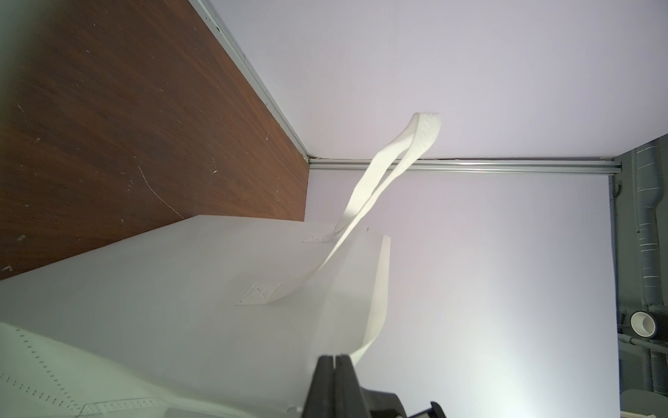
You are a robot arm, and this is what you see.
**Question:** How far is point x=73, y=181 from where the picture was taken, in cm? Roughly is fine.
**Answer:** Approximately 22 cm.

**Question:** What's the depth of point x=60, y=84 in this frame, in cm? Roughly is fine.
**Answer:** Approximately 21 cm.

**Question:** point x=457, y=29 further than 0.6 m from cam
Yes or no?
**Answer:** No.

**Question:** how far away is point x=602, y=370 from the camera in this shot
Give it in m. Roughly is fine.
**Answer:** Approximately 0.59 m.

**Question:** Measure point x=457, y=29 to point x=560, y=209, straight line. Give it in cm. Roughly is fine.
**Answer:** Approximately 60 cm.

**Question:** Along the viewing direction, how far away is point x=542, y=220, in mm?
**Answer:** Approximately 681 mm.

